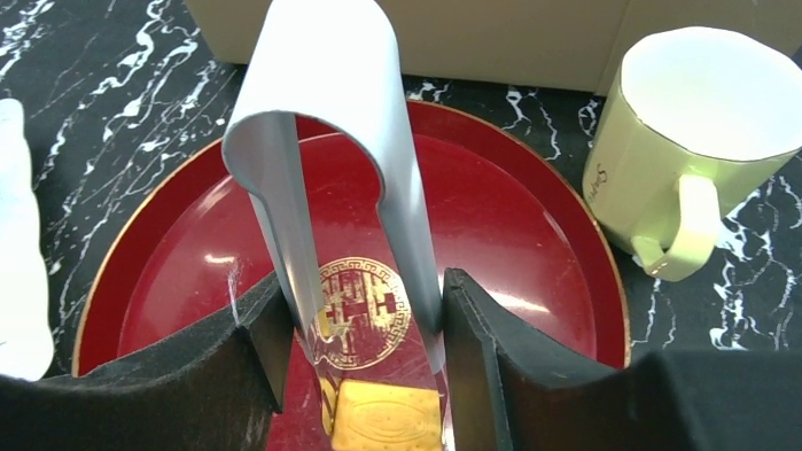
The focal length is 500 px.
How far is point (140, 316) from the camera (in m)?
0.304
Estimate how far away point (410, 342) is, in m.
0.283
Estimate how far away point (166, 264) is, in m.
0.322
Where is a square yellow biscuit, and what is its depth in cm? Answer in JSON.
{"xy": [388, 415], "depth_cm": 25.2}
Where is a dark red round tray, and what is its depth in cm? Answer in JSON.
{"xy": [513, 224], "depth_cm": 31.7}
